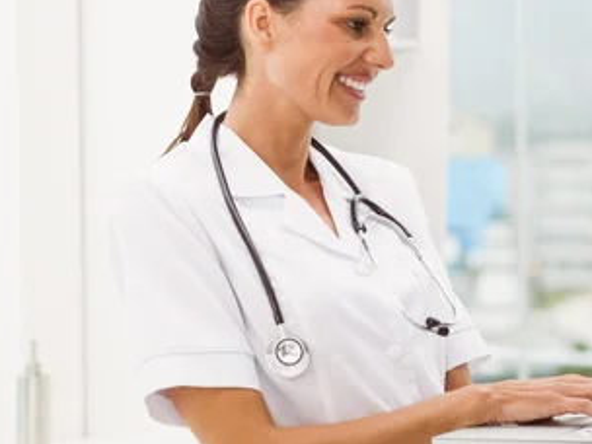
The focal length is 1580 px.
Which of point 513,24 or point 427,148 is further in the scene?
point 513,24

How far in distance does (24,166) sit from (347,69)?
154cm

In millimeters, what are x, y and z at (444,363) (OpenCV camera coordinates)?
(170, 162, 1814)

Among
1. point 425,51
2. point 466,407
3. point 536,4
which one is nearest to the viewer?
point 466,407

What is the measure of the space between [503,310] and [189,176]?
296 centimetres

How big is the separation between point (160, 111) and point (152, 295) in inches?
57.8

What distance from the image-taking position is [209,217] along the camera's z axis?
166 centimetres

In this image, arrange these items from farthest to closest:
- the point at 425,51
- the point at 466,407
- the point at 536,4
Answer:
the point at 536,4, the point at 425,51, the point at 466,407

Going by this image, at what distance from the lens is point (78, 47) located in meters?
3.22

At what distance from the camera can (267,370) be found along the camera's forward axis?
5.33 ft

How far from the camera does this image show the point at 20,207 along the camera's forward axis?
3.15 metres

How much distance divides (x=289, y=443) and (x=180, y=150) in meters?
0.38

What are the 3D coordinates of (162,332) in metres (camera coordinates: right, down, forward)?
(-0.13, 0.11, 1.59)

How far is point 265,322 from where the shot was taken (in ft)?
5.35

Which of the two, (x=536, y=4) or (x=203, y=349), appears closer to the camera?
(x=203, y=349)

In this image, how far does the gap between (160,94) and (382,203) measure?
1258 millimetres

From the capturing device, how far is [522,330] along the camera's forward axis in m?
4.57

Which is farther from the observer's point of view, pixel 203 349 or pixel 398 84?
pixel 398 84

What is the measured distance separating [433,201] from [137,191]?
1541 mm

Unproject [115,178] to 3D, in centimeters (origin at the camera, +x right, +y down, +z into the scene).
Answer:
(-36, -9, 316)

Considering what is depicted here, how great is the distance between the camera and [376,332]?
167cm

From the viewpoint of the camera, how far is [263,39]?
175cm

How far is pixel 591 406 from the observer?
1.55 m
